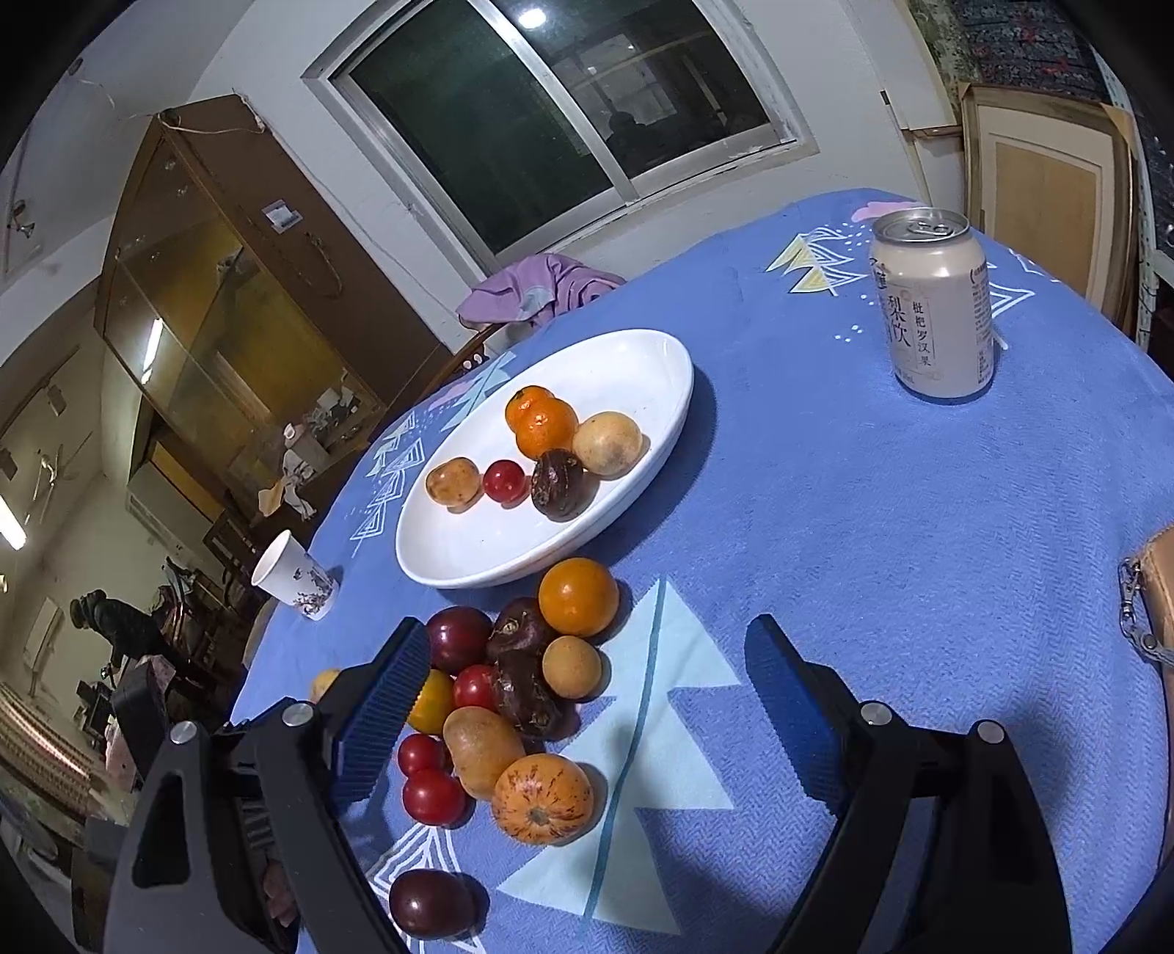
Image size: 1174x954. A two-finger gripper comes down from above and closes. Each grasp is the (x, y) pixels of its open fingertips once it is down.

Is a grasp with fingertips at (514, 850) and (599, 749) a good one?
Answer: Yes

